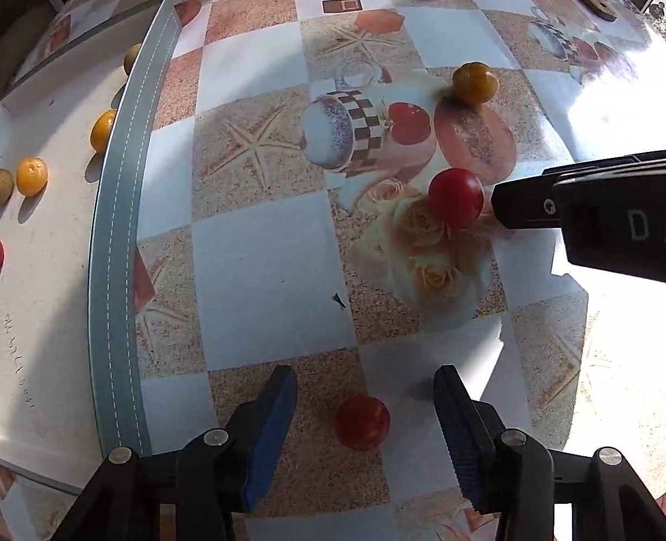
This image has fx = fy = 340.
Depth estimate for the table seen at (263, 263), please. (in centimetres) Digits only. 13.7
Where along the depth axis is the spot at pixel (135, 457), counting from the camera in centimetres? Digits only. 6.5
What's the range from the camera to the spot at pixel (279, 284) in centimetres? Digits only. 13.4
